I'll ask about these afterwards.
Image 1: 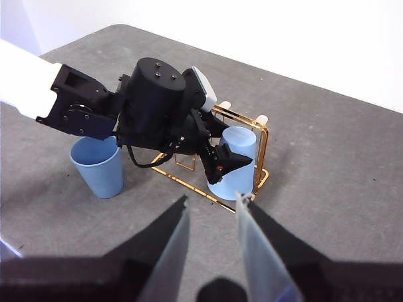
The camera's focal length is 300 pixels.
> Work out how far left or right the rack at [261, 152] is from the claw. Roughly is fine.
Compared with the fingertips, the rack at [261, 152] sits off to the side by 8 centimeters right.
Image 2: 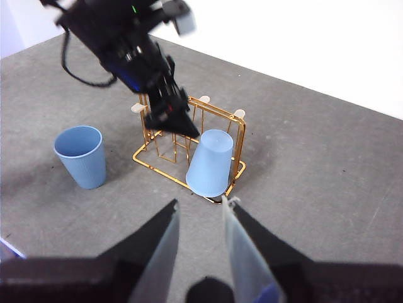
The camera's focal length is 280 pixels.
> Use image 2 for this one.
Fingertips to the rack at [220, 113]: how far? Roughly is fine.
The Euclidean distance from the gripper fingertips to the rack at [220, 113] is 36 centimeters.
